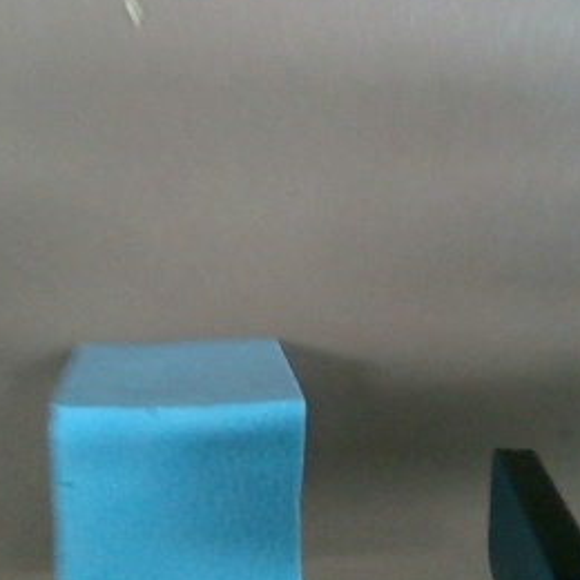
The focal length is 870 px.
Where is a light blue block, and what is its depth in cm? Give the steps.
Location: (175, 440)
Edges: (53, 501), (301, 495)
Span in the image = √((301 − 53)² + (501 − 495)²) = 248 px
True span ≈ 5.5 cm
Depth = focal length × true span ÷ span in the image = 870 × 5.5 ÷ 248 = 19.3 cm
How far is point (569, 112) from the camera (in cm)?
26.5
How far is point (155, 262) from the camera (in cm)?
24.9
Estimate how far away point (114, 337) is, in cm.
24.8
